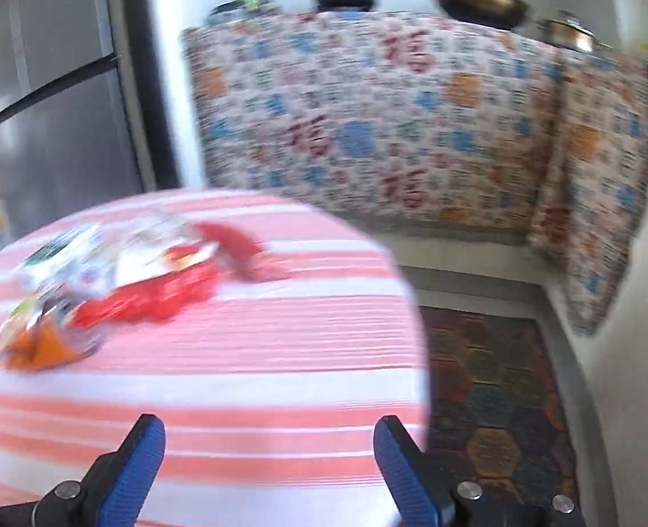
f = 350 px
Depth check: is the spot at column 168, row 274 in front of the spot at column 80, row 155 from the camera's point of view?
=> yes
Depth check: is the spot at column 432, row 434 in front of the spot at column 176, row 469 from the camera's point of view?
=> no
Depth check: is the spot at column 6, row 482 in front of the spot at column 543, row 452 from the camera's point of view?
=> yes
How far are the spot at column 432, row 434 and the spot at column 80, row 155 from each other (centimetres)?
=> 115.7
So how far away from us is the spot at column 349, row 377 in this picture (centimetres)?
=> 22.4
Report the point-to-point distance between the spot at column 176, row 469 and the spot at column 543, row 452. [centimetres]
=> 78.1
